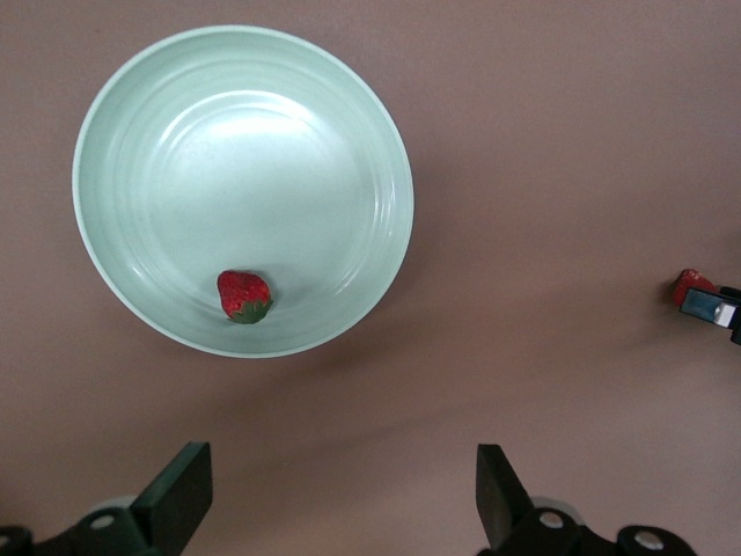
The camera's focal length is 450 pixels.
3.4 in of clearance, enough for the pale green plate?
No
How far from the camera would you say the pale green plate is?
It's about 10.8 in away.
